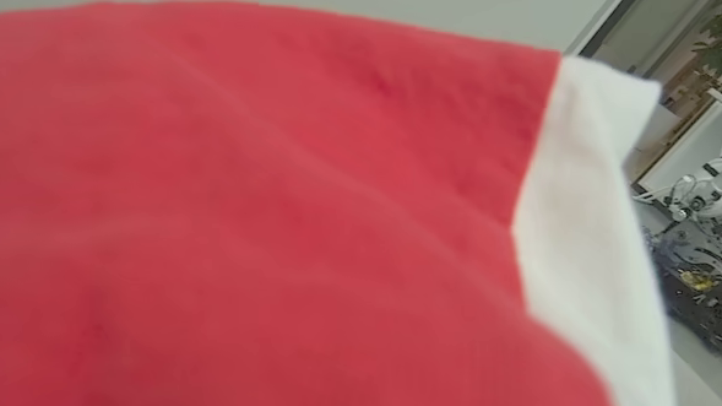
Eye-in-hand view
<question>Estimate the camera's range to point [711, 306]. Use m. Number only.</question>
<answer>2.07</answer>
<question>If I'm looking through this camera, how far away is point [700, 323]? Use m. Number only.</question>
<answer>2.10</answer>
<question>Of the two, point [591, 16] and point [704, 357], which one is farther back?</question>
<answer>point [704, 357]</answer>
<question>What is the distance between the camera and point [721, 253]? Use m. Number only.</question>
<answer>2.09</answer>
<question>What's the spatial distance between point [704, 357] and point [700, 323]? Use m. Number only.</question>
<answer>0.11</answer>
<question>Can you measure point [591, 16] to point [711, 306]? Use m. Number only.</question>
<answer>1.51</answer>
